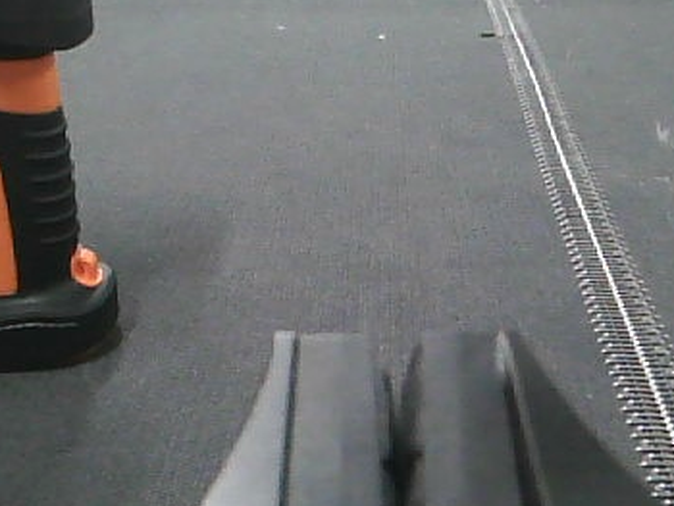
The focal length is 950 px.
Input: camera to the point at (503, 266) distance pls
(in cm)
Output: 44.2 cm.
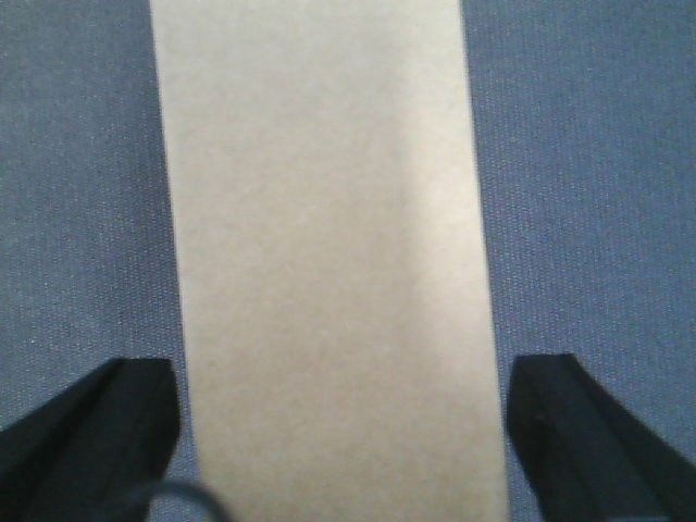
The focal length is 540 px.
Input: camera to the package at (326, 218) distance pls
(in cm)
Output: 9.8 cm.
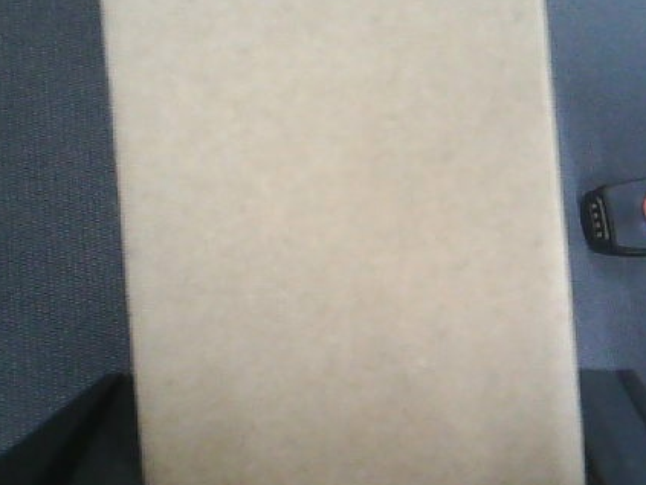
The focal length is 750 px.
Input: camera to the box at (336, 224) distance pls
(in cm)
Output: 7.6 cm.
